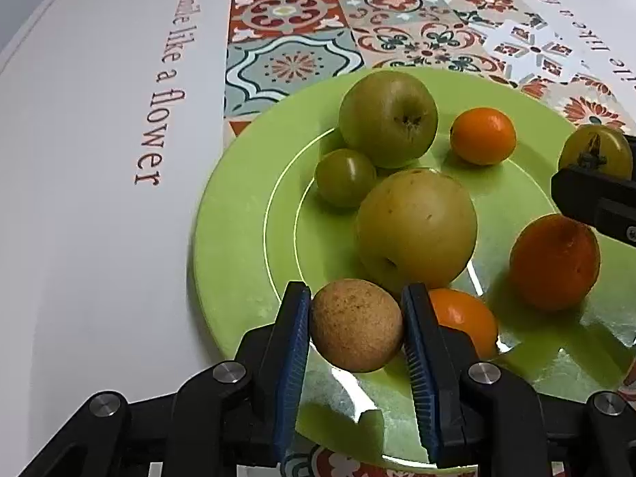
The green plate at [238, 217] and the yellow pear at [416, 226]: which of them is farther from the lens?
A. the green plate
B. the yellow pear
A

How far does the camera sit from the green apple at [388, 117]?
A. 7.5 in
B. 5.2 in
A

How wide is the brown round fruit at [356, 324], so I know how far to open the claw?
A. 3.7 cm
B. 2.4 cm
B

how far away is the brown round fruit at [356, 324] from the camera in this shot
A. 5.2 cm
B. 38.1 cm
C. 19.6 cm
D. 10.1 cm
D

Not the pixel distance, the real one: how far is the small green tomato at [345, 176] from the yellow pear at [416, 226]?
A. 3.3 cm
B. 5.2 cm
B

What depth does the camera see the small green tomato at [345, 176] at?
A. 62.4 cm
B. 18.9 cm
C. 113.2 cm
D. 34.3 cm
B

